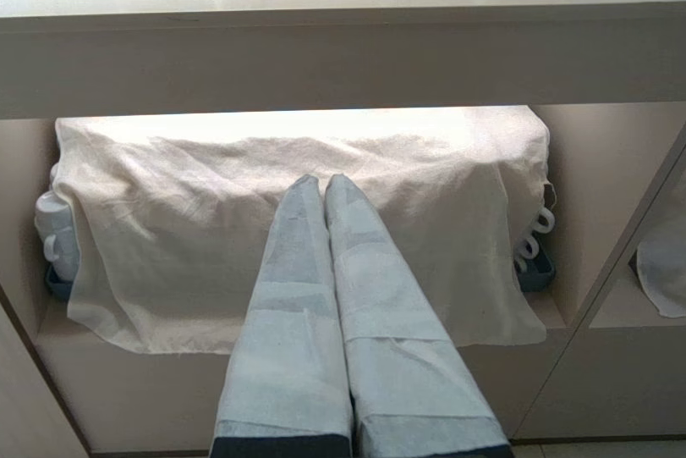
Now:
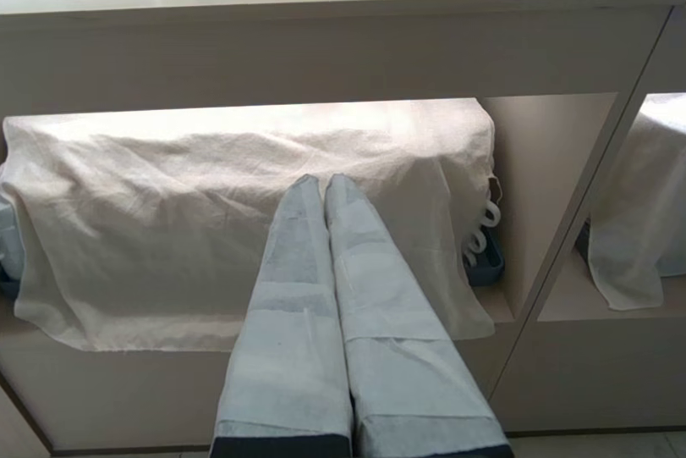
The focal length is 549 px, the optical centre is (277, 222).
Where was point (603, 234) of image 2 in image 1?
[652, 242]
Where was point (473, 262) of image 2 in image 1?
[523, 268]
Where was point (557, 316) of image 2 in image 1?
[609, 322]
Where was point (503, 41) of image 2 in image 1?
[594, 49]
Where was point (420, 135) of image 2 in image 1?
[478, 141]
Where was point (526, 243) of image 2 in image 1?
[583, 249]
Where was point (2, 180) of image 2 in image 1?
[59, 181]
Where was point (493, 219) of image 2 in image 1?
[547, 225]
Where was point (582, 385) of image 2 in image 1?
[625, 392]
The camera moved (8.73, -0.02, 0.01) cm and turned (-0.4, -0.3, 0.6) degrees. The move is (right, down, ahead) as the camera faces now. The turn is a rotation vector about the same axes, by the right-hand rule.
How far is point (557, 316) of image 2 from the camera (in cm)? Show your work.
Match in image 1: (609, 322)
Lens distortion: small
With the camera's turn undone = (609, 322) rotated by (0.4, 0.3, -0.6) degrees = (614, 315)
Disparity in x = 614 - 557 = 57 px
Pixels from centre = 614 - 277 = 337 px
Depth = (focal length * move right - pixels from centre * move ahead) / disparity = (549 * 8.73 - 337 * 0.01) / 57 = (4792.77 - 3.37) / 57 = 4789.4 / 57 = 84.0 cm
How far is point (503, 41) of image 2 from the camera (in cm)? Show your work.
Match in image 1: (594, 49)
Lens distortion: small
With the camera's turn undone = (594, 49) rotated by (0.4, 0.3, -0.6) degrees = (597, 41)
Disparity in x = 597 - 503 = 94 px
Pixels from centre = 597 - 277 = 320 px
Depth = (focal length * move right - pixels from centre * move ahead) / disparity = (549 * 8.73 - 320 * 0.01) / 94 = (4792.77 - 3.2) / 94 = 4789.57 / 94 = 51.0 cm
